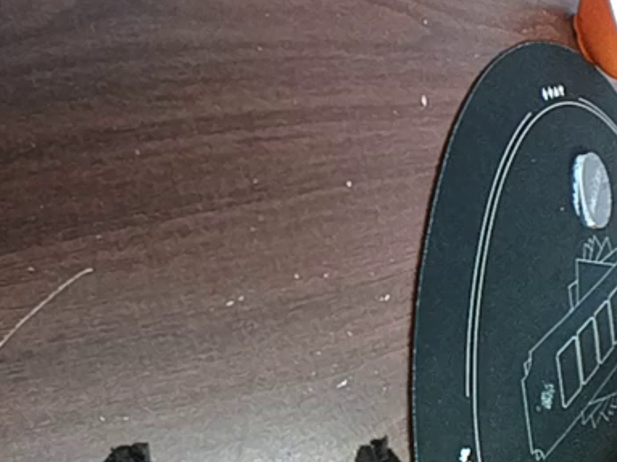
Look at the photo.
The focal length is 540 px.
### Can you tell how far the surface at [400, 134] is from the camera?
about 280mm

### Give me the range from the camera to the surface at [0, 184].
about 163mm

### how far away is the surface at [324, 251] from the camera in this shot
about 242mm

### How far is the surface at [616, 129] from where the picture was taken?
about 470mm

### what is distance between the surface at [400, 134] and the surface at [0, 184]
about 196mm

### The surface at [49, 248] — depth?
about 172mm

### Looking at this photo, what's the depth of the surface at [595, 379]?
about 397mm

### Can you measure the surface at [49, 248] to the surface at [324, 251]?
about 119mm

